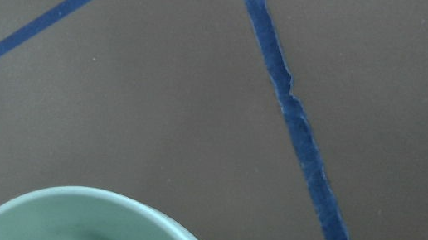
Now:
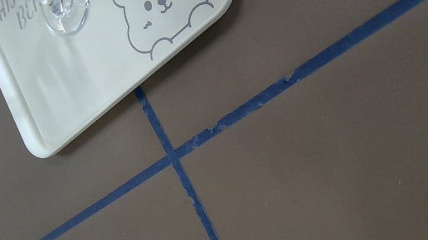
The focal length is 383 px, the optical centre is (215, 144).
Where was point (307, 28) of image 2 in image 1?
out of view
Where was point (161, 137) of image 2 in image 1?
out of view
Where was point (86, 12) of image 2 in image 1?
out of view
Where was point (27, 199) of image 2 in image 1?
out of view
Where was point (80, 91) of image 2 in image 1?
out of view
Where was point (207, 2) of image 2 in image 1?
out of view
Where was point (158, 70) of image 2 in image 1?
out of view
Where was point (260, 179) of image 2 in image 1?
out of view
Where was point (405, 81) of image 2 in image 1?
out of view
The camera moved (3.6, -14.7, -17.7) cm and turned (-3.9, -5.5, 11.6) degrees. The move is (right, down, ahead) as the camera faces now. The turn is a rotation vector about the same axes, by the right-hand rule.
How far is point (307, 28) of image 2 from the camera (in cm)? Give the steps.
Match in image 1: out of view, so can't triangulate
Estimated depth ≈ 29.0 cm
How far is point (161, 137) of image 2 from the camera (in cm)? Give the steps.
Match in image 1: out of view, so can't triangulate
Estimated depth ≈ 36.7 cm
